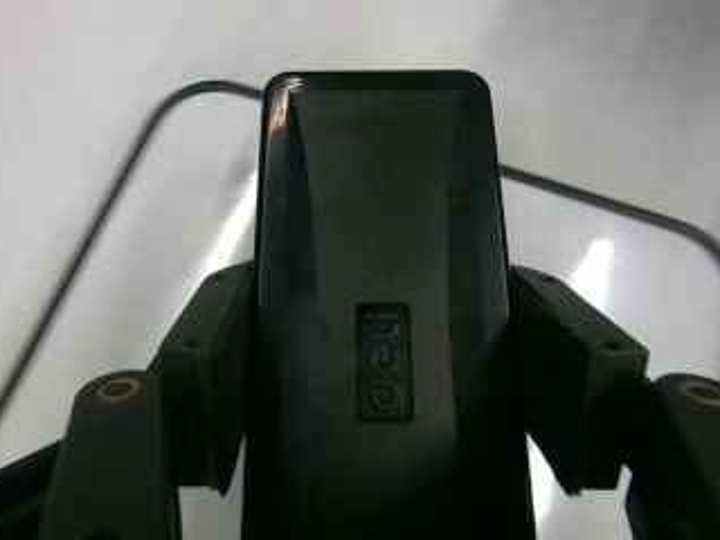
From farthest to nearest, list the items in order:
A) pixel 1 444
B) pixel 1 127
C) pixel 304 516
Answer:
pixel 1 127 > pixel 1 444 > pixel 304 516

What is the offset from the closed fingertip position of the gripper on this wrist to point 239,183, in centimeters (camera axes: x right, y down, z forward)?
(-3.7, -3.1, 1.8)

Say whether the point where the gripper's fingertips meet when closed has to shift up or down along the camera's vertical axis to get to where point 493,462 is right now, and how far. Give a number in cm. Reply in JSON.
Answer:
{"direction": "down", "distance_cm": 2.3}

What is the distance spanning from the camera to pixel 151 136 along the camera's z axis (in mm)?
136

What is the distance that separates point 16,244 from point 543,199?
0.145 metres

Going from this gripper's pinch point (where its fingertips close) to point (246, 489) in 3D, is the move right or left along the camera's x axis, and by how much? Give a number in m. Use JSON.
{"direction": "left", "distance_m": 0.022}

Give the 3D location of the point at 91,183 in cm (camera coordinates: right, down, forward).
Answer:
(-7.8, -2.5, 13.7)

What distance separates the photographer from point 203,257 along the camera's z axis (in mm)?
127

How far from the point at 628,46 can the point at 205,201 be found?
13.0cm

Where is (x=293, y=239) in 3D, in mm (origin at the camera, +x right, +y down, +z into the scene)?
(-12, -5, 84)

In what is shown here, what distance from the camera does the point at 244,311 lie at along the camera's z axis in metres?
0.080

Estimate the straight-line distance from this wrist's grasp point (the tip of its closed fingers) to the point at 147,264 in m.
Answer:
0.062

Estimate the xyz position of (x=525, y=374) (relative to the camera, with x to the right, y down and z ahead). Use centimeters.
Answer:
(2.7, 1.7, 8.1)

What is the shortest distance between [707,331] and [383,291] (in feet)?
0.289

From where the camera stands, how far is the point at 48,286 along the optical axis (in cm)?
12.9

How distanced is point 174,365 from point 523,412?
5.5 centimetres

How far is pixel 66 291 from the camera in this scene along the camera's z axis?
0.415 feet

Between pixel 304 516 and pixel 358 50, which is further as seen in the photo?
pixel 358 50

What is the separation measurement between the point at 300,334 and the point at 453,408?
0.027m

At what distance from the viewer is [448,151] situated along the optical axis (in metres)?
0.090

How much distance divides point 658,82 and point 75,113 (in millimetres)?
171

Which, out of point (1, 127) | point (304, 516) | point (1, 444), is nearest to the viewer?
point (304, 516)

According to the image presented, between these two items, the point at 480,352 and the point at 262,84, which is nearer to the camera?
the point at 480,352

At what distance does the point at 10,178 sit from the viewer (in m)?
0.137

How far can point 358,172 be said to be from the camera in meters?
0.088

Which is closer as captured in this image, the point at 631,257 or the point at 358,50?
the point at 631,257

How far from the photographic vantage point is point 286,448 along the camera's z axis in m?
0.075
